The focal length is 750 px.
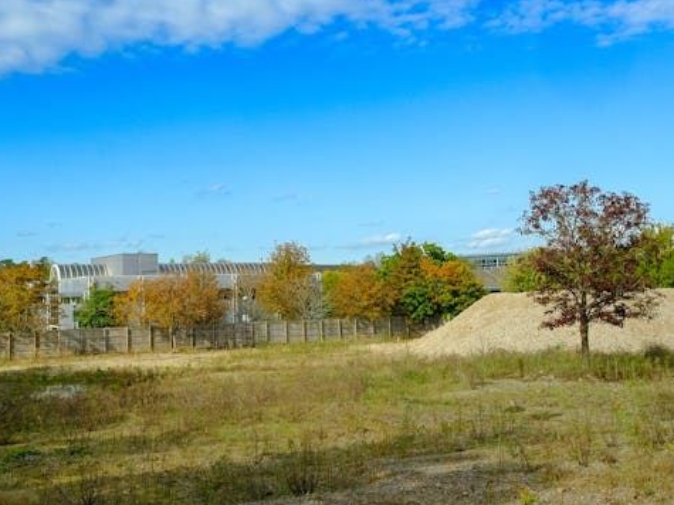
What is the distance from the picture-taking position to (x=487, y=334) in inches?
1241

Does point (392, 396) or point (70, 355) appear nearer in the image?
point (392, 396)

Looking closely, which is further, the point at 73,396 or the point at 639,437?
the point at 73,396

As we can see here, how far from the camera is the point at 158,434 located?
1392 cm

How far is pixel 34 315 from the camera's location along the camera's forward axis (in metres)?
49.3

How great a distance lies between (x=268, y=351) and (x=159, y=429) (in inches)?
1071

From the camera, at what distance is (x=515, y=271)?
54.6 meters

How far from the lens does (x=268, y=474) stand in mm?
10057

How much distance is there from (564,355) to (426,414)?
992cm

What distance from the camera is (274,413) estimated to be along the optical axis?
15.9 m

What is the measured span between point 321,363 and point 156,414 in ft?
44.5

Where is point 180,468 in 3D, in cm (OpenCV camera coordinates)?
(-225, 313, 1086)

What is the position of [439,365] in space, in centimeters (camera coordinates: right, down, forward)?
(325, 359, 2357)

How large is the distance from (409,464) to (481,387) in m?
9.05

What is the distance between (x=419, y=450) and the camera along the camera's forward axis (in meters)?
11.3

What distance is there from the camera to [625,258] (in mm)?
19416

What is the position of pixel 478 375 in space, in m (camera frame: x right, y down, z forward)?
(4.01, 3.47, 20.86)

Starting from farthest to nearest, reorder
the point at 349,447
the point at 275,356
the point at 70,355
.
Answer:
the point at 70,355 > the point at 275,356 > the point at 349,447

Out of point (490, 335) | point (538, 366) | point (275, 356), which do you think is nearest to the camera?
point (538, 366)

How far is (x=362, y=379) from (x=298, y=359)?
46.5ft

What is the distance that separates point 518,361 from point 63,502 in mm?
15955

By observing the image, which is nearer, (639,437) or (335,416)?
(639,437)

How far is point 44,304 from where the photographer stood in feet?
165
